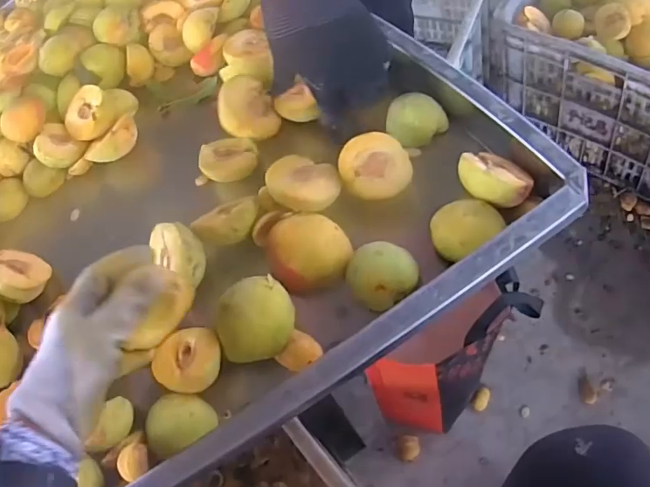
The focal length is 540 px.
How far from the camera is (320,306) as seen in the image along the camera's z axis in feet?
1.42

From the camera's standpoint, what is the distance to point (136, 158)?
0.63 m

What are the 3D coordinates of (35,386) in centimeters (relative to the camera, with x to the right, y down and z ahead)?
(-18.7, 8.7, 30.3)

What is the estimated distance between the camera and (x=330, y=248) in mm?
435

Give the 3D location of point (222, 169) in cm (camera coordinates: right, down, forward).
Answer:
(-9.7, -7.3, 51.0)

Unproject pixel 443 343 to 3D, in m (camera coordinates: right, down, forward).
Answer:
(0.172, 0.138, 0.752)

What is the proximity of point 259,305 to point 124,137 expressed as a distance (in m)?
0.29

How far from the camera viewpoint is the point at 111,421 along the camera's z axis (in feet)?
1.24

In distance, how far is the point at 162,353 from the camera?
1.347 ft

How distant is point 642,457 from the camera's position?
0.29 m

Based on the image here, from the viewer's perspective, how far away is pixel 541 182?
1.424 ft

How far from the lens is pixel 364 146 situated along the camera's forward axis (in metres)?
0.47

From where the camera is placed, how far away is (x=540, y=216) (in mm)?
379
